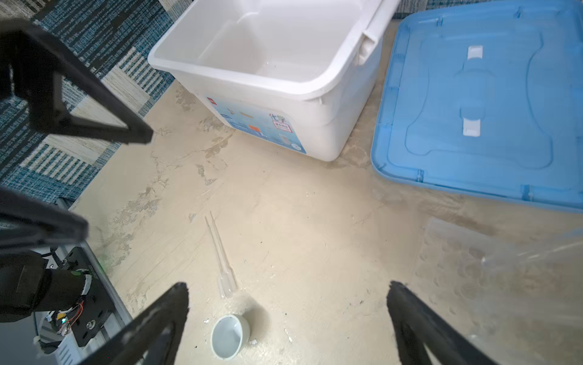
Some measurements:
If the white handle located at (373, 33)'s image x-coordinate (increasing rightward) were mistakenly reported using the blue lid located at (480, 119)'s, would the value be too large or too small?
Too large

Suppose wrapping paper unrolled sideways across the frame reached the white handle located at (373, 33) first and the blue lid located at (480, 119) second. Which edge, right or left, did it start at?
Left

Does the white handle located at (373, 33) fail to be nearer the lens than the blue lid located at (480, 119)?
No

